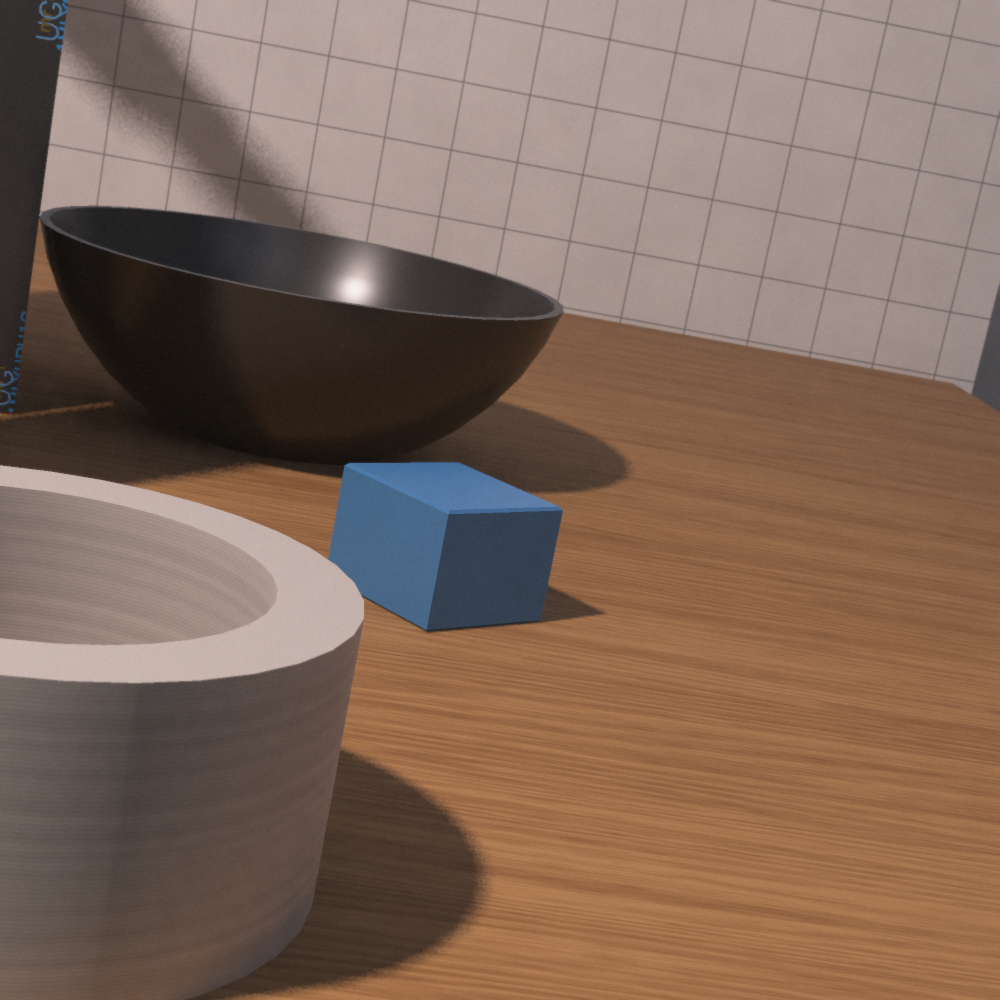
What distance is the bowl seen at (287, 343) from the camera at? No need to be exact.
21 inches
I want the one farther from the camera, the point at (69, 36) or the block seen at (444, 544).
the point at (69, 36)
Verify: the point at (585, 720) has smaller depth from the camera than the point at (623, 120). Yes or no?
yes
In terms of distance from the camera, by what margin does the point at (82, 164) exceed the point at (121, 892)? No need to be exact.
31 inches
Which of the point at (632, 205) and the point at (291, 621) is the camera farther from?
the point at (632, 205)
